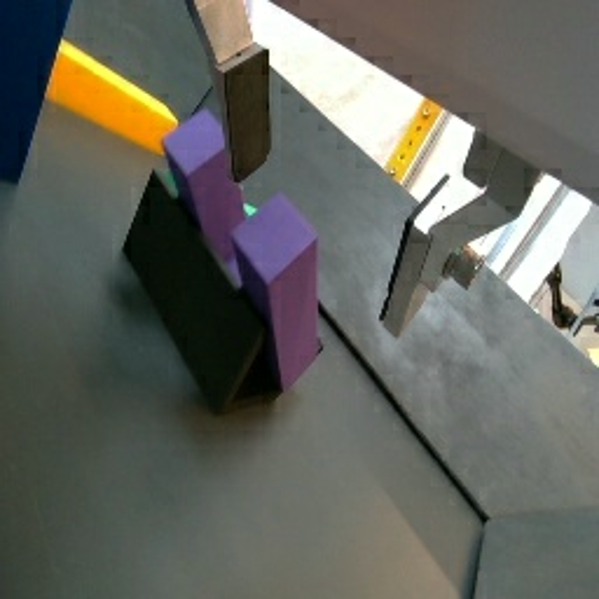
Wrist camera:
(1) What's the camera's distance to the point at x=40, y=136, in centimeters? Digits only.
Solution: 28.4
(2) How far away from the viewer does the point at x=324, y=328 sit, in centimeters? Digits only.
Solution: 40.7
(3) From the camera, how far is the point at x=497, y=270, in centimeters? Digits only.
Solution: 50.8
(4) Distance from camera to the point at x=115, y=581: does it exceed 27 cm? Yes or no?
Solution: No
